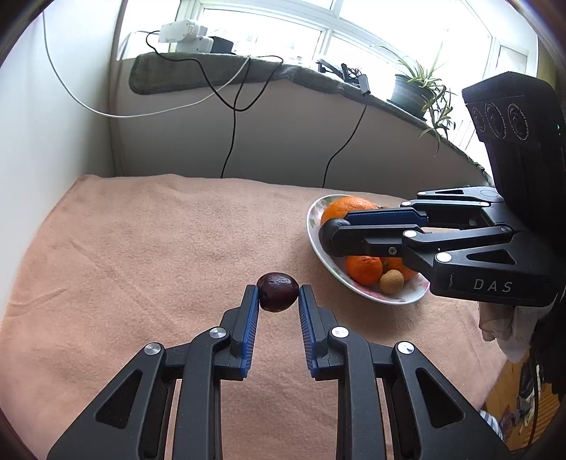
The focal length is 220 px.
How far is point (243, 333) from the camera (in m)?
0.079
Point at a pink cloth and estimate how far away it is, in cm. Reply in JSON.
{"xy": [159, 247], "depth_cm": 19.9}
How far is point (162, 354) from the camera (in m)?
0.062
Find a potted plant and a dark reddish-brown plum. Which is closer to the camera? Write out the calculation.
Potted plant: pixel (414, 88), depth: about 42.5 cm
Dark reddish-brown plum: pixel (277, 291), depth: about 11.5 cm
Compare the depths: 11.5 < 42.5
Answer: dark reddish-brown plum
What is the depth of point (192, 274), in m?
0.190
